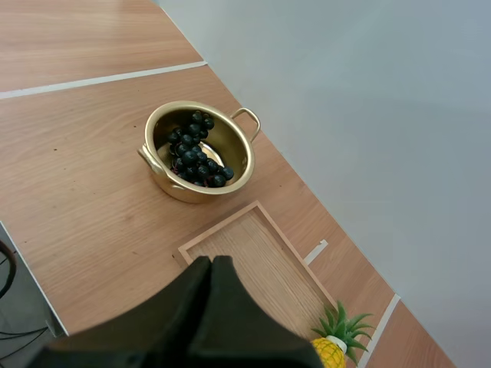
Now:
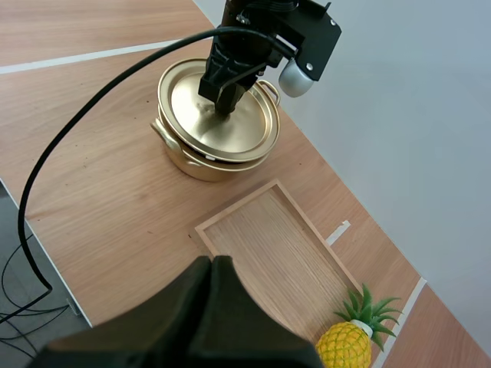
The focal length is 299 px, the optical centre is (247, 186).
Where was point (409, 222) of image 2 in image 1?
[382, 241]
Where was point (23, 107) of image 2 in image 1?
[14, 132]
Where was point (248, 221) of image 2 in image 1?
[229, 242]
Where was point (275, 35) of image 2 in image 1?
moved
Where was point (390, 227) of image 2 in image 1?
[365, 246]
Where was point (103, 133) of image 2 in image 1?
[92, 157]
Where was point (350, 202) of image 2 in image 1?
[327, 222]
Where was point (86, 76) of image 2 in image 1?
[76, 102]
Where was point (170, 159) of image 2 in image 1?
[155, 182]
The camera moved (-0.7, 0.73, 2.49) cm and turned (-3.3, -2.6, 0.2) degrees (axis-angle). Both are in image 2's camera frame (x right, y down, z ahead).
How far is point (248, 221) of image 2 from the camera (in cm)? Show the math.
Match in image 1: (229, 242)
Lens distortion: small
With the camera's turn undone = (229, 242) rotated by (3.3, 2.6, -0.2) degrees = (243, 224)
Shift in x = 243 - 248 = -5 px, too small to triangulate
Depth by eye ≈ 41.9 cm
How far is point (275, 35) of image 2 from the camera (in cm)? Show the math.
Match in image 1: it moved, so can't triangulate
Depth by eye ≈ 28.3 cm
